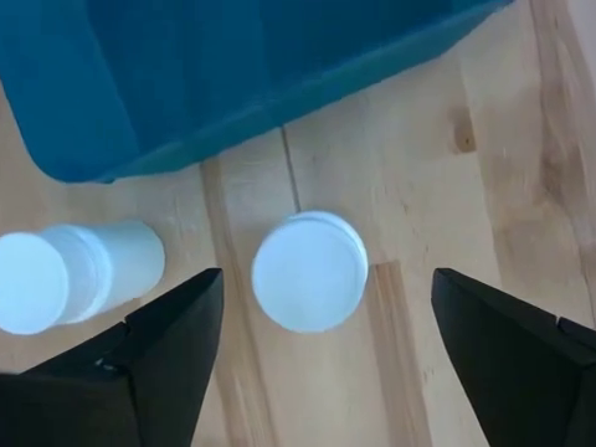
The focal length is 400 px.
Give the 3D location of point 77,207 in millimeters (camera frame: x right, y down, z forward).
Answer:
(-115, -8, 210)

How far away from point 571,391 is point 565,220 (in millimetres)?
147

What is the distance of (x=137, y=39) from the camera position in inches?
7.95

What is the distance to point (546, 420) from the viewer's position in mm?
67

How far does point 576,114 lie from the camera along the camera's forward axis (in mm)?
180

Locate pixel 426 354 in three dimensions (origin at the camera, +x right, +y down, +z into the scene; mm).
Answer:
(61, 62, 192)

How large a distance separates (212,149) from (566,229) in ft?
0.539

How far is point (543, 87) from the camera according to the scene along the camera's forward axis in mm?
182

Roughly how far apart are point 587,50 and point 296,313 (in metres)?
0.176

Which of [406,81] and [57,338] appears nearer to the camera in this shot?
[406,81]

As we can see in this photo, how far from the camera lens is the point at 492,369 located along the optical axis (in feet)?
0.265

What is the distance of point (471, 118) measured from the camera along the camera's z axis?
0.186 meters

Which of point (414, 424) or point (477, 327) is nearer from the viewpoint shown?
point (477, 327)

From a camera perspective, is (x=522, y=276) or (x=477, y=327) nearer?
(x=477, y=327)

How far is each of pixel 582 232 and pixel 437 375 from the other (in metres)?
0.093

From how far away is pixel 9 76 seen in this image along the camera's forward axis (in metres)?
0.141

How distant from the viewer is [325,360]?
19.8 cm

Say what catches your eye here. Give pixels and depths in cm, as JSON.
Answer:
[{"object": "basket", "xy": [216, 75], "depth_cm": 19.8}]
